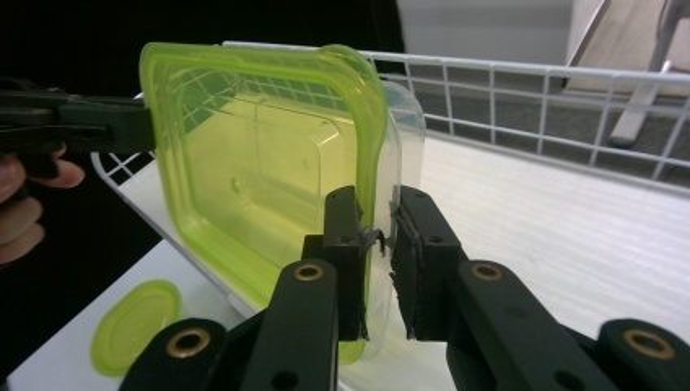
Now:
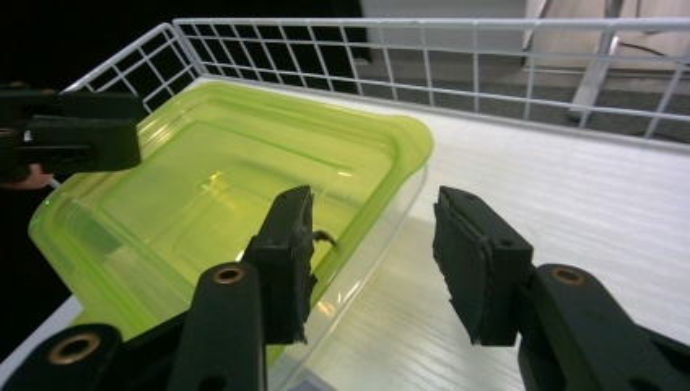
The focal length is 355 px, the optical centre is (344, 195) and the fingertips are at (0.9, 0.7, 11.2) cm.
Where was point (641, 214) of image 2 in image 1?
[637, 252]
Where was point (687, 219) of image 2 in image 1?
[681, 260]
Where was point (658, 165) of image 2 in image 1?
[660, 207]
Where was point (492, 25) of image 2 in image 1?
[507, 67]
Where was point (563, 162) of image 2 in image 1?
[570, 197]
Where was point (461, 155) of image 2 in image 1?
[474, 184]
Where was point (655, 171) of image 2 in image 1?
[656, 213]
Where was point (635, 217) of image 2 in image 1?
[630, 254]
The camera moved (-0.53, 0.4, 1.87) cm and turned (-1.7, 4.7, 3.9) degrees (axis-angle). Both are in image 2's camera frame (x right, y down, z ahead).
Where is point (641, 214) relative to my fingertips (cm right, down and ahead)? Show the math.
Same point in image 1: (637, 252)
Lens distortion: small
With the camera's turn undone = (637, 252) rotated by (1.7, -4.7, -3.9) degrees = (593, 220)
Parallax in x = 593 − 641 = -48 px
Pixels from centre = 593 − 344 = 249 px
Depth = (focal length × move right − pixels from centre × move ahead) / parallax = (355 × (-0.53) − 249 × 1.87) / (-48) = (-188.15 − 465.63) / (-48) = -653.78 / (-48) = 13.6 cm
Right of the camera = (x − centre x) × depth / focal length = (641 − 344) × 13.6 / 355 = 11.4 cm
Down from the camera = (y − centre y) × depth / focal length = (214 − 195) × 13.6 / 355 = 0.7 cm
Offset = (right, down, depth) − fingertips = (11.4, 0.7, 13.6) − (0.9, 0.7, 11.2) = (10.5, 0.0, 2.4) cm
Between the fingers? no
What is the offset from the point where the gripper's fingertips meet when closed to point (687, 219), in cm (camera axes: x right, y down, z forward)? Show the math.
Same point in image 1: (681, 260)
Lens distortion: small
With the camera's turn undone = (681, 260) rotated by (1.7, -4.7, -3.9) degrees = (631, 225)
Parallax in x = 631 − 687 = -56 px
Pixels from centre = 631 − 344 = 287 px
Depth = (focal length × move right − pixels from centre × move ahead) / parallax = (355 × (-0.53) − 287 × 1.87) / (-56) = (-188.15 − 536.69) / (-56) = -724.84 / (-56) = 12.9 cm
Right of the camera = (x − centre x) × depth / focal length = (687 − 344) × 12.9 / 355 = 12.5 cm
Down from the camera = (y − centre y) × depth / focal length = (219 − 195) × 12.9 / 355 = 0.9 cm
Offset = (right, down, depth) − fingertips = (12.5, 0.9, 12.9) − (0.9, 0.7, 11.2) = (11.6, 0.2, 1.7) cm
Between the fingers? no
